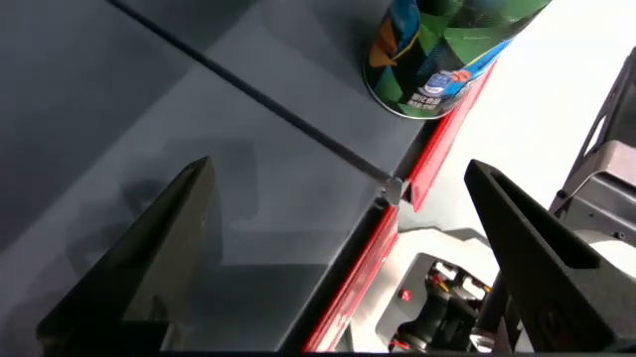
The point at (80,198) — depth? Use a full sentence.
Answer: From the look of it, the point at (80,198) is 16.5 cm from the camera.
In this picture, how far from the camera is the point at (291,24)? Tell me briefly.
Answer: The depth of the point at (291,24) is 21.7 cm.
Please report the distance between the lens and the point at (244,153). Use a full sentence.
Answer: From the viewpoint of this photo, the point at (244,153) is 18.4 cm away.
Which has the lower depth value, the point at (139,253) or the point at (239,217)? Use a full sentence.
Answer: Of the point at (139,253) and the point at (239,217), the camera is closer to the point at (139,253).
